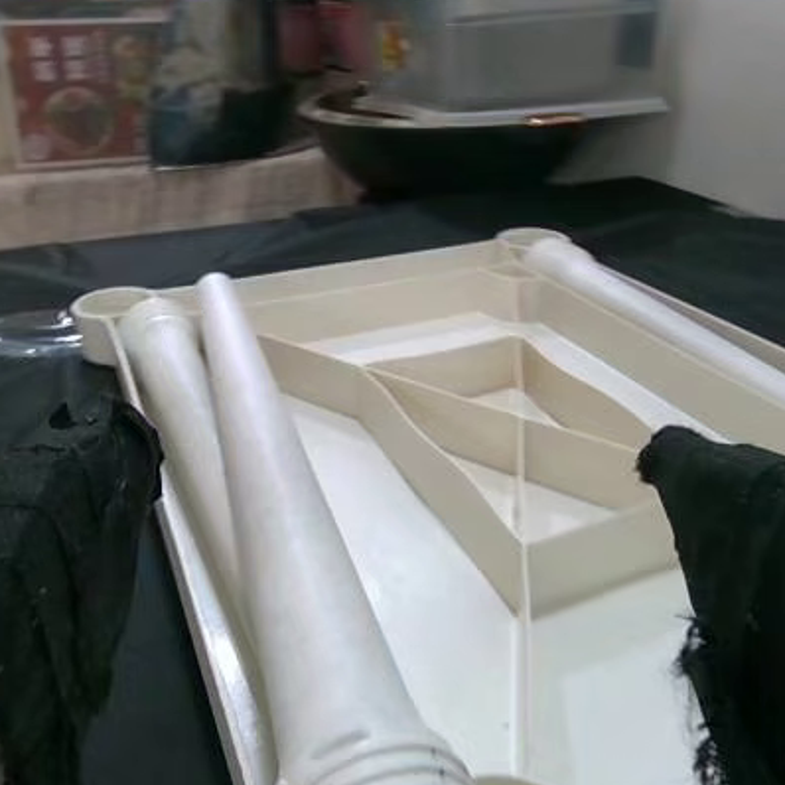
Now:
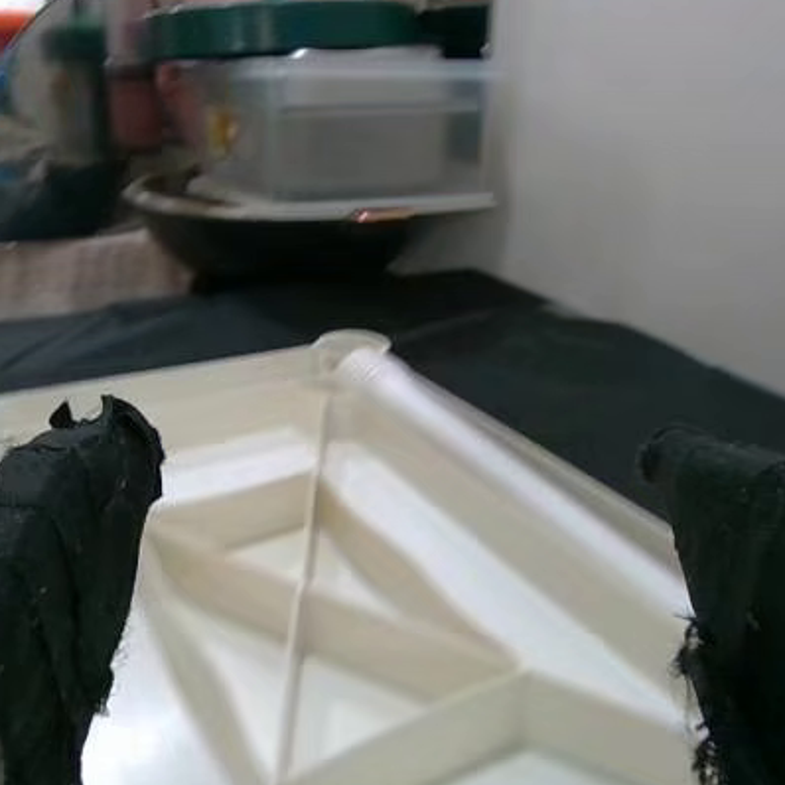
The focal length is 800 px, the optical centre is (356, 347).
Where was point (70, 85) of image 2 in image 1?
[243, 12]
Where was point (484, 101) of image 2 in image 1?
[658, 1]
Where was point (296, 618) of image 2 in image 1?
[522, 442]
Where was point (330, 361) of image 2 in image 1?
[516, 251]
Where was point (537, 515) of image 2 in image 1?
[733, 374]
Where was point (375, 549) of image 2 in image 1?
[582, 399]
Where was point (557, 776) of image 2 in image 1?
hidden
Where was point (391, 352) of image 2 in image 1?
[573, 243]
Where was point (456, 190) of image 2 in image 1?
[625, 95]
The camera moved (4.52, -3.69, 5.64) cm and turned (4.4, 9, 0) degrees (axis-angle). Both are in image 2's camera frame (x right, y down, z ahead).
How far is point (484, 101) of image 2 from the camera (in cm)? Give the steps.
Match in image 1: (658, 1)
Lens distortion: small
Corrected for the turn = (658, 1) rotated by (-4.4, -9, 0) degrees = (515, 85)
Shift in x = 515 - 484 = 31 px
Pixels from centre = 515 - 356 = 159 px
Depth = (focal length * move right - pixels from centre * move ahead) / shift = (800 * 4.52 - 159 * 5.64) / 31 = (3616 - 896.76) / 31 = 2719.24 / 31 = 87.7 cm
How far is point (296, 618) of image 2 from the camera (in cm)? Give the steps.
Match in image 1: (522, 442)
Lens distortion: small
Corrected for the turn = (522, 442) rotated by (-4.4, -9, 0) degrees = (395, 503)
Shift in y = 503 - 618 = -115 px
Pixels from centre = 503 - 347 = 156 px
Depth = (focal length * move down - pixels from centre * move ahead) / shift = (800 * (-3.69) - 156 * 5.64) / (-115) = (-2952 - 879.84) / (-115) = -3831.84 / (-115) = 33.3 cm
